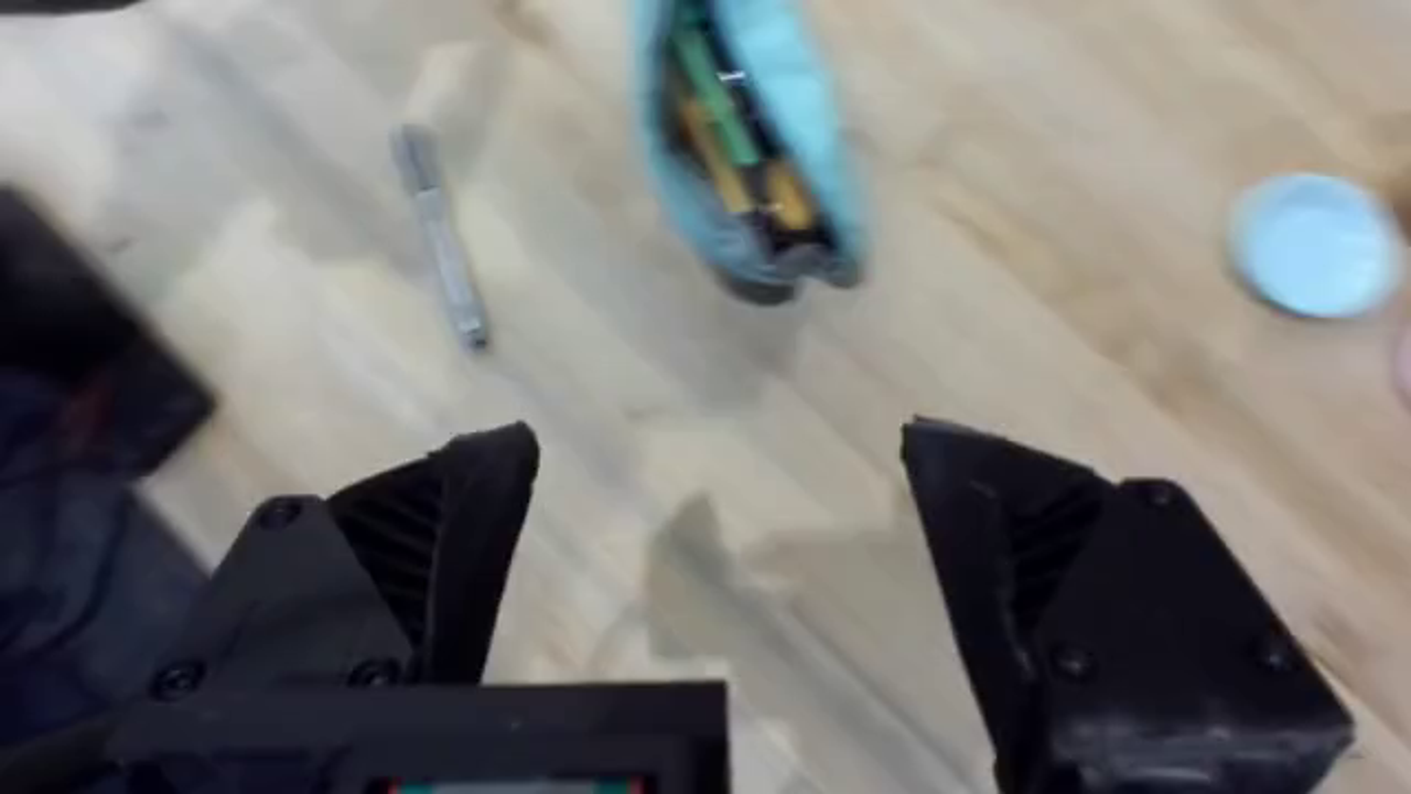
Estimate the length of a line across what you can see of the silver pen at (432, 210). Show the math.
True span ≈ 14.1 cm
Opposite edges: (408, 127), (472, 347)
Span in the image = √((472 - 408)² + (347 - 127)²) = 229 px
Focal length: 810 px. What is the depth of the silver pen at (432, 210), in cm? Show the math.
Distance = focal length · true span / span in the image = 810 · 14.1 / 229 = 49.9 cm
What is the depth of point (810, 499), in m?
0.451
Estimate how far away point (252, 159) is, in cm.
49.6
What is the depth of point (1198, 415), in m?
0.443
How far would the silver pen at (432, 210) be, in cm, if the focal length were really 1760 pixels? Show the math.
Distance = focal length · true span / span in the image = 1760 · 14.1 / 229 = 108.4 cm
